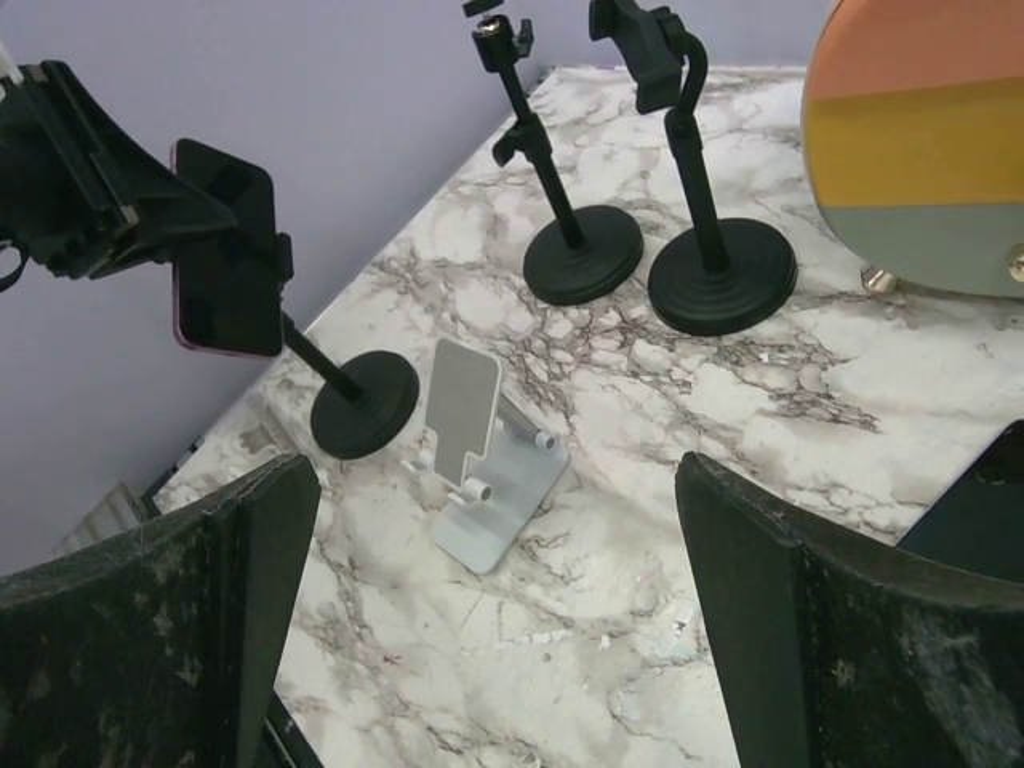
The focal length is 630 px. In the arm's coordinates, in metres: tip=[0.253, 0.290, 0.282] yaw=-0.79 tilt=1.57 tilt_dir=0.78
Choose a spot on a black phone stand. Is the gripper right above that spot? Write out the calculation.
Black phone stand: pixel (588, 252)
Where the gripper would land: (703, 716)
Offset right in the picture ≈ -0.024 m
Offset up in the picture ≈ 0.369 m
Picture right, in the arm's axes = (cos(yaw), sin(yaw)) = (cos(-0.79), sin(-0.79)) = (0.704, -0.710)
Picture up, in the arm's axes = (-sin(yaw), cos(yaw)) = (0.710, 0.704)
Move = offset right × picture right + offset up × picture up = -0.024 × (0.704, -0.710) + 0.369 × (0.710, 0.704) = (0.245, 0.277) m
New position = tip + move = (0.253, 0.290) + (0.245, 0.277) = (0.498, 0.567) m
Length of the move = √(0.245² + 0.277²) = 0.370 m
Lined up (within 0.02 m)? 0.370 ≥ 0.02, so no
